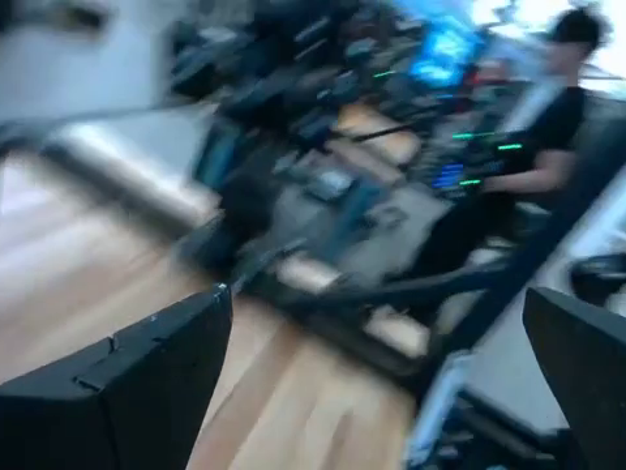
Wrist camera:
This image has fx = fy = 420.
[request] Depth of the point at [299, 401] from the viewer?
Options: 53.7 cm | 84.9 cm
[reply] 53.7 cm
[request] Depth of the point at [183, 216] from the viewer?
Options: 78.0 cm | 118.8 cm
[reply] 78.0 cm
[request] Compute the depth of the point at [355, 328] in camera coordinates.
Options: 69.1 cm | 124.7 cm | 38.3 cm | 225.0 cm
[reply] 69.1 cm
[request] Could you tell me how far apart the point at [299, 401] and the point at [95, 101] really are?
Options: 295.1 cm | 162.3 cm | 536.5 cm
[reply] 295.1 cm
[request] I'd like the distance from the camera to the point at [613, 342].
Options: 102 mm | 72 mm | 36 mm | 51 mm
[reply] 72 mm
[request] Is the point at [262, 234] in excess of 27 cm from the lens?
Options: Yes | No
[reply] Yes
